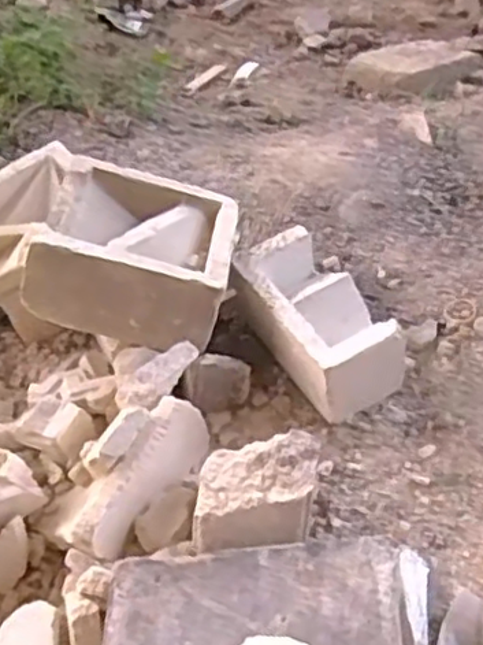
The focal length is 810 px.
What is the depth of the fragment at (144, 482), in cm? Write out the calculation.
Edges: (199, 412), (86, 551)
True size ~ 17.5 cm
Apparent size = sqrt((199 - 86)**2 + (551 - 412)**2) = 179 px
Depth = focal length * true size / apparent size = 810 * 17.5 / 179 = 79.2 cm
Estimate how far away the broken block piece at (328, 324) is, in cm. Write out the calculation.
Edges: (261, 242), (383, 401)
True size ~ 22.4 cm
Apparent size = sqrt((383 - 261)**2 + (401 - 242)**2) = 200 px
Depth = focal length * true size / apparent size = 810 * 22.4 / 200 = 90.7 cm
